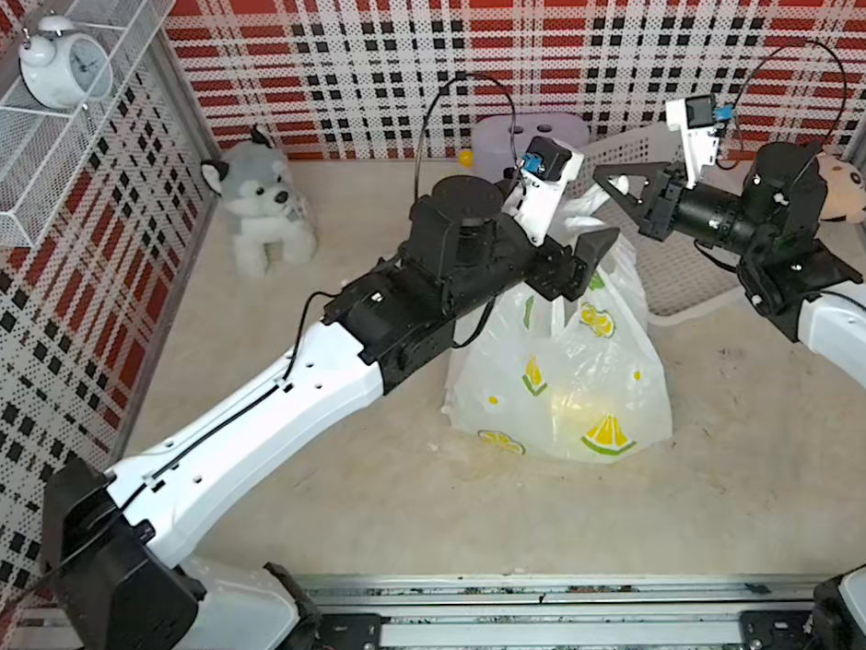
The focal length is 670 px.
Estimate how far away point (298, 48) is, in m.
1.09
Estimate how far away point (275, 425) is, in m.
0.45
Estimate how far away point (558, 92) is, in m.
1.19
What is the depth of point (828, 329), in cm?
57.4
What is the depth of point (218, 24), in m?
1.05
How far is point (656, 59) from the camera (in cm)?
113.0
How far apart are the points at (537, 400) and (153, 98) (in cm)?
78.0
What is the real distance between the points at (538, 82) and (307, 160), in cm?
46.8
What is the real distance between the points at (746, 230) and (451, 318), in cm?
31.3
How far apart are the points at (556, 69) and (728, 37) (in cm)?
28.2
